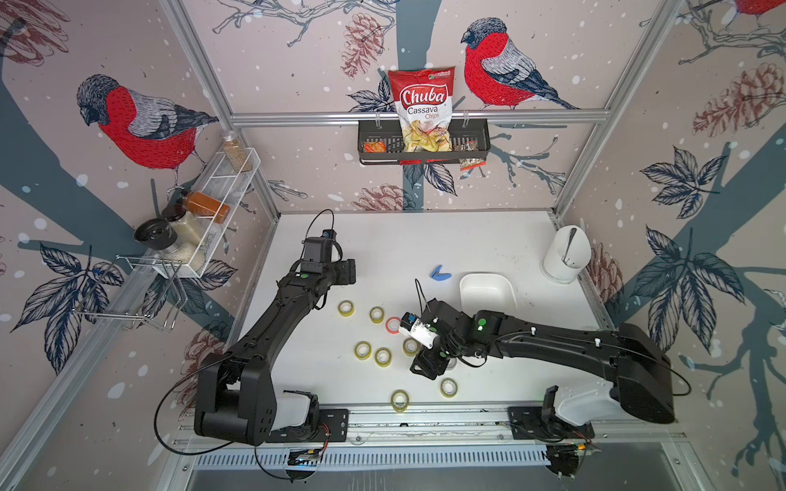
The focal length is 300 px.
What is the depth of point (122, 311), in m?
0.56
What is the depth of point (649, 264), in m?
0.82
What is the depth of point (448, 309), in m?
0.61
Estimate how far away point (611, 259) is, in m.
0.97
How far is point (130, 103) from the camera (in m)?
0.63
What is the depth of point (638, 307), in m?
0.87
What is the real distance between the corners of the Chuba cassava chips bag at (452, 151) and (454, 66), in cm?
22.5
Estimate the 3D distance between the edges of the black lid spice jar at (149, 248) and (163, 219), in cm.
6.3
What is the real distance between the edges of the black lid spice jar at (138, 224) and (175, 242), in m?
0.08
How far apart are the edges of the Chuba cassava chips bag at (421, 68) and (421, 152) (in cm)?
22.0
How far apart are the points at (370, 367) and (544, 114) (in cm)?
93.0
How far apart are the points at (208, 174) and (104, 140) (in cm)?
25.2
